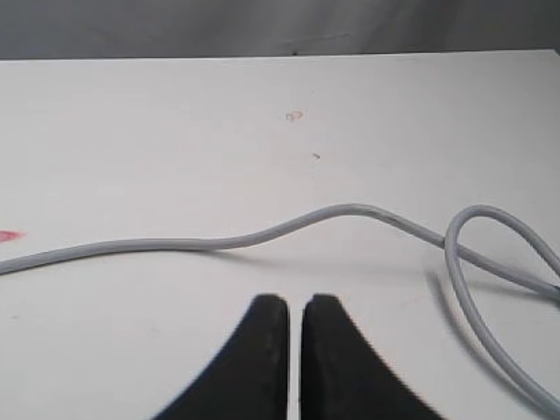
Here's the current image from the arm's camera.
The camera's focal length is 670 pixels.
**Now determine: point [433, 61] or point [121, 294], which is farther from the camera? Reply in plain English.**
Farther: point [433, 61]

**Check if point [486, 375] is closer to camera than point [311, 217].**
yes

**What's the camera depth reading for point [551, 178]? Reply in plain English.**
Somewhere near 480 millimeters.

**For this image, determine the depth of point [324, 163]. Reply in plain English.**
498 millimeters.

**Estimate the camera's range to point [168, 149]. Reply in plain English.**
About 514 millimeters from the camera.

